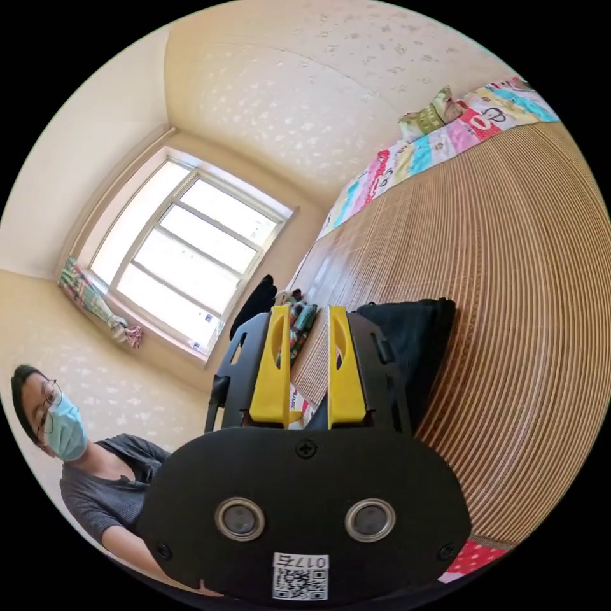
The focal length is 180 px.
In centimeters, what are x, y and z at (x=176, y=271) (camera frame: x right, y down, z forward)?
(-156.0, -48.7, 179.3)

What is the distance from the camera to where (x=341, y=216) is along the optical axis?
1.231 m

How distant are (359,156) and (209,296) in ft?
7.041

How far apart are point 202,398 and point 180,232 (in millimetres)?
1985

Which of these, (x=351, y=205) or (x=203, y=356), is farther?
(x=203, y=356)

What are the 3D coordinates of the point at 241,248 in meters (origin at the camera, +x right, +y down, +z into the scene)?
(-0.795, -0.778, 2.037)

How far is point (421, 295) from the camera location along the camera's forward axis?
1.198 ft

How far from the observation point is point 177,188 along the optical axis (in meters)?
1.689

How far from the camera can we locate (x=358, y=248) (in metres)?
0.760

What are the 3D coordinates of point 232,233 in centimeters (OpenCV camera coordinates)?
(-91.1, -96.5, 198.8)

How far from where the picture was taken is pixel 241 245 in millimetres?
2036

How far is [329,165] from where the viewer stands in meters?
1.469

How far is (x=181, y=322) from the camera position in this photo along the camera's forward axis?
1807mm

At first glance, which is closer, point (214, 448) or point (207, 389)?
point (214, 448)

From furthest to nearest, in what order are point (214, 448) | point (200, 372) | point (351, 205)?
point (200, 372) → point (351, 205) → point (214, 448)

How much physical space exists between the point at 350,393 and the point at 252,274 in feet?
6.668

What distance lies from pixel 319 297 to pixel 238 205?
6.614 ft

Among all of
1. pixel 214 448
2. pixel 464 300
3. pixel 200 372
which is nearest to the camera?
pixel 214 448

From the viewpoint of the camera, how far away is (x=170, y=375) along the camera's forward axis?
159.7 cm

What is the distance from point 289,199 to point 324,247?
1.271 meters

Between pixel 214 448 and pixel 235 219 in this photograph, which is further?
pixel 235 219

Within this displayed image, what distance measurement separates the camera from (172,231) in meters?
1.757

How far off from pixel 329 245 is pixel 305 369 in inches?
33.23
